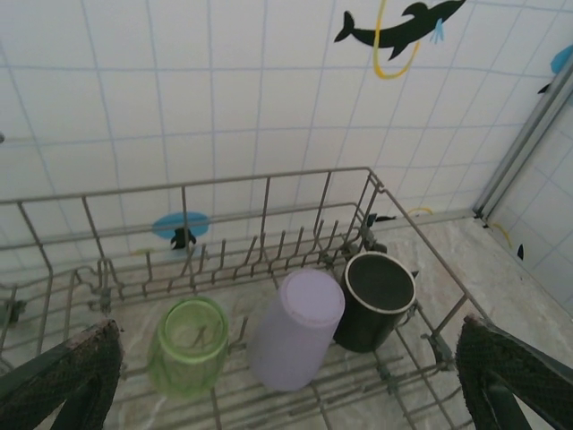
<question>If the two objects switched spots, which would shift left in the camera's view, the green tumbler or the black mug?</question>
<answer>the black mug</answer>
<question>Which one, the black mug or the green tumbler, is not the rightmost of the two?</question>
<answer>the green tumbler</answer>
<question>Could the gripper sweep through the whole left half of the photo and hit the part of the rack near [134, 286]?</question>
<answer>yes</answer>
